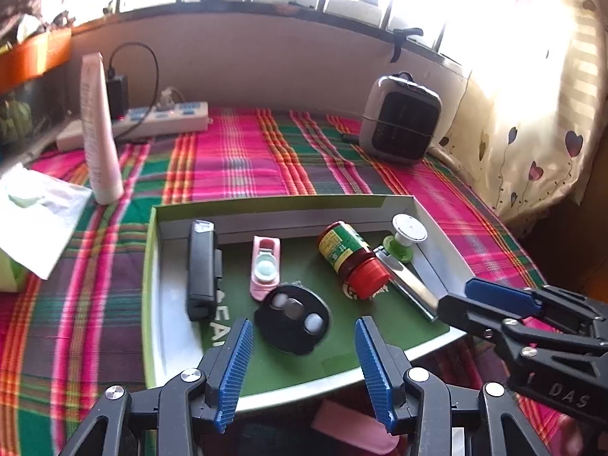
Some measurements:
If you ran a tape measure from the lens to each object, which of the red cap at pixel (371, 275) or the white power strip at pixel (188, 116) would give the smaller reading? The red cap.
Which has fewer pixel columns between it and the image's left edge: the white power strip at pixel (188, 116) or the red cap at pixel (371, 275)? The white power strip.
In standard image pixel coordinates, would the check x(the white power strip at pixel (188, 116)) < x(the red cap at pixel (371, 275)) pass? Yes.
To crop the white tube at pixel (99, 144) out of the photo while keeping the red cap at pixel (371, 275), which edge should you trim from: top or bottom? Top.
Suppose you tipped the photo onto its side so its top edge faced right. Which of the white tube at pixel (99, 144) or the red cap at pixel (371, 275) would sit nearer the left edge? The red cap.
